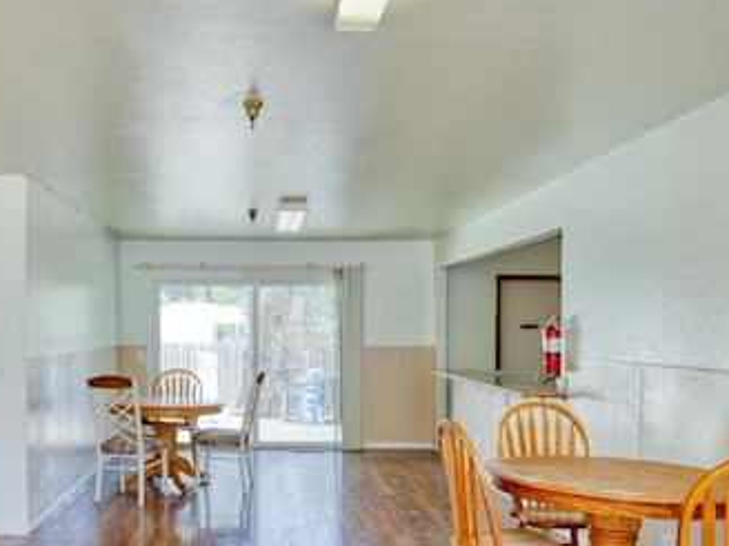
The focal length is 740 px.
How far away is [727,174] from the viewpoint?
347cm

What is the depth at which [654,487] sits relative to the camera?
2894 mm

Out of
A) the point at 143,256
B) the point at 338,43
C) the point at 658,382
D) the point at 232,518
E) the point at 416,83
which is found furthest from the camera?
the point at 143,256

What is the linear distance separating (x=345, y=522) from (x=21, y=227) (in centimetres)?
291

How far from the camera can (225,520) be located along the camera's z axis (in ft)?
16.0

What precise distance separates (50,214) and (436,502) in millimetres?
3580

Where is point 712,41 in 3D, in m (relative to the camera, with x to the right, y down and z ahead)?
(1.17, -0.79, 2.85)

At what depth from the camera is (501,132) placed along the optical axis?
13.0 ft

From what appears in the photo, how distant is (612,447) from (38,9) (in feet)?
11.8

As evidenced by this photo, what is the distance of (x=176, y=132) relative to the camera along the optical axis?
12.0 ft

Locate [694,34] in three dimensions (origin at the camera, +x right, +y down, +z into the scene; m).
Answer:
(1.09, -0.79, 2.78)

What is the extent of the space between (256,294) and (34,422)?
3.67 meters

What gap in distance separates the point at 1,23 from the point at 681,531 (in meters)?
2.73

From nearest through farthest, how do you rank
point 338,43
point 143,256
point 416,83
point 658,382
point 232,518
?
point 338,43 < point 416,83 < point 658,382 < point 232,518 < point 143,256

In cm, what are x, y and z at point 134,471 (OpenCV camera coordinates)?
(-196, 169, 597)

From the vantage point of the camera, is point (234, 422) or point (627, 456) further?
point (234, 422)

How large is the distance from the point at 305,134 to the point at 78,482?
365 centimetres

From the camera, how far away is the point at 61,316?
527cm

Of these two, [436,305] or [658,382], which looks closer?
[658,382]

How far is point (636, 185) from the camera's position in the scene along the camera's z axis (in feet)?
13.8

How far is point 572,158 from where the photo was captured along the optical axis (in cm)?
465

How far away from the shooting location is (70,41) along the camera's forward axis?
250cm

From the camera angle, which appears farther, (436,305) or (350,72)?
(436,305)
